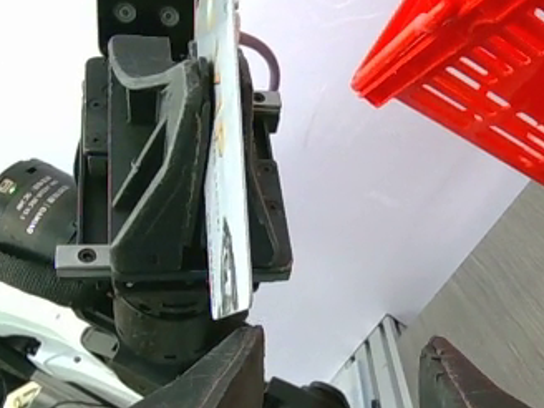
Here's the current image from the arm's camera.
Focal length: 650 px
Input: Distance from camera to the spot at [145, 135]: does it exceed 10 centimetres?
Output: Yes
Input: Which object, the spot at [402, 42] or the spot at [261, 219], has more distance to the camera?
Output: The spot at [402, 42]
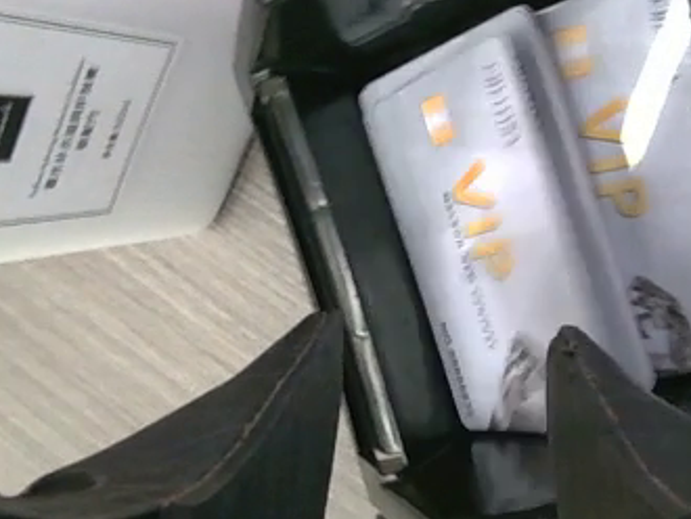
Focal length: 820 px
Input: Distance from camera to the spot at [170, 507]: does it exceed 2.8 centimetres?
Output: Yes
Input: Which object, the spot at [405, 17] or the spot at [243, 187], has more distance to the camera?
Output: The spot at [243, 187]
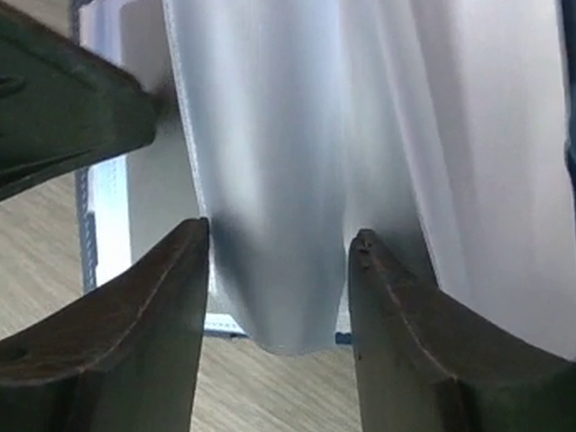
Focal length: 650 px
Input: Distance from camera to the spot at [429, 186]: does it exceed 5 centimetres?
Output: Yes
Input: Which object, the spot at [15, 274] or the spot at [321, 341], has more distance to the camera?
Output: The spot at [15, 274]
